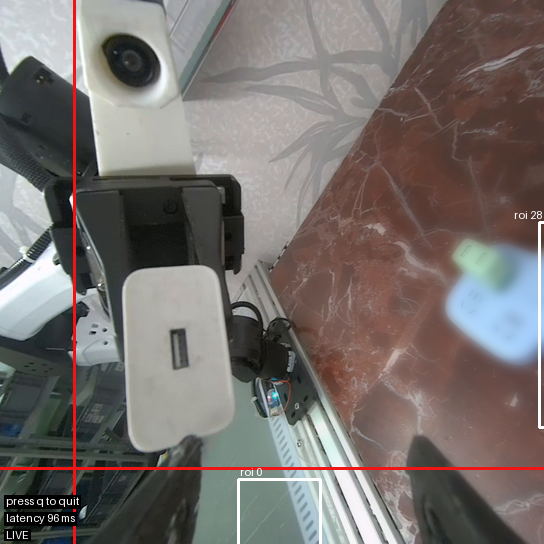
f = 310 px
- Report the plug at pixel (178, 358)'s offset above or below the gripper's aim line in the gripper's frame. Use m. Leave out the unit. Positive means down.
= -0.020
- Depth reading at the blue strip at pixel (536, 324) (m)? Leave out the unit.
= 0.279
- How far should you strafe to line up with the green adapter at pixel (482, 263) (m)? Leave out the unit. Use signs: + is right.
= +0.176
